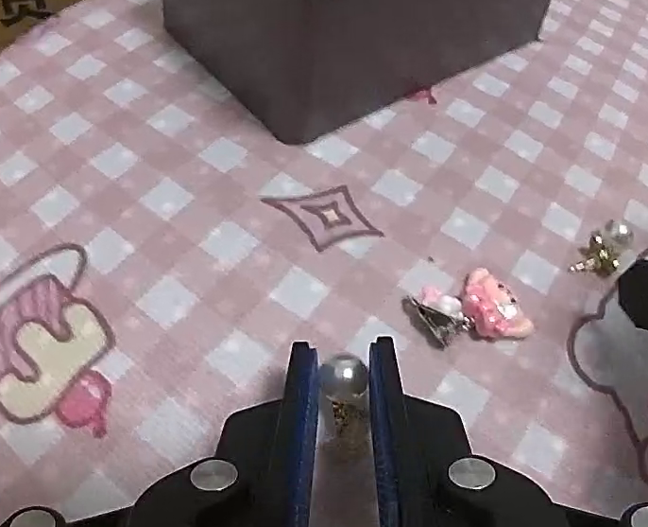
**Question:** Pick the farther one: the surface at (503, 230) or the surface at (203, 510).
**Answer:** surface at (503, 230)

**Question:** What distance is the surface at (390, 385) from the camera at? Give it in cm. Leave out the unit.
**Answer:** 10.2

**Question:** The surface at (101, 250) or the surface at (204, 455), which one's closer?
**Answer:** surface at (204, 455)

**Question:** What's the camera's distance to the surface at (266, 190)? Give it in cm. Leave out the unit.
**Answer:** 17.1

